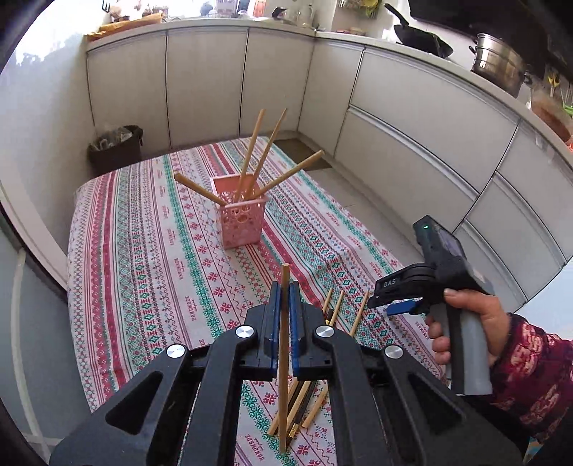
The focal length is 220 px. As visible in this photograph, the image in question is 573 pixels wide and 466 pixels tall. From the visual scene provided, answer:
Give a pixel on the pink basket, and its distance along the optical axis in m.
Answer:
(240,218), 0.325 m

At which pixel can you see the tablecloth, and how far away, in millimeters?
[150,251], 330 millimeters

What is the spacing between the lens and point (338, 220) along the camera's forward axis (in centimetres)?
45.1

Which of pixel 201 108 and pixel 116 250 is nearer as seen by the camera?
pixel 116 250

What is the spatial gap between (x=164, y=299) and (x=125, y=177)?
14.15 inches

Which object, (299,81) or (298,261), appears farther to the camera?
(299,81)

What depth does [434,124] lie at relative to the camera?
1.945 feet

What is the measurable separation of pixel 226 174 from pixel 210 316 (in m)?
0.343

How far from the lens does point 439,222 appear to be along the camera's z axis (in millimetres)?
707

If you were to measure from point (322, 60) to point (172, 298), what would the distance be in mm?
1276

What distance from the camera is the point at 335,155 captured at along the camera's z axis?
1134mm

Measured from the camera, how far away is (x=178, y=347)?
6.4cm

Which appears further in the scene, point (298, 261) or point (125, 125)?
point (125, 125)

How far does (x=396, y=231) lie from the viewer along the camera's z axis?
943 millimetres

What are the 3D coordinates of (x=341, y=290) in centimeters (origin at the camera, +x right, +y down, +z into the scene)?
(8.8, 9.0, 34.1)

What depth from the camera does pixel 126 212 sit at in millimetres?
371

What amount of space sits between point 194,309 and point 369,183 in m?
0.950

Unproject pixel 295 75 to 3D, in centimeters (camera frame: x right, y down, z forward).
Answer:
(5.5, -91.2, 103.5)

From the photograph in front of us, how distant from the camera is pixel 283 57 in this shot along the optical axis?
0.915m
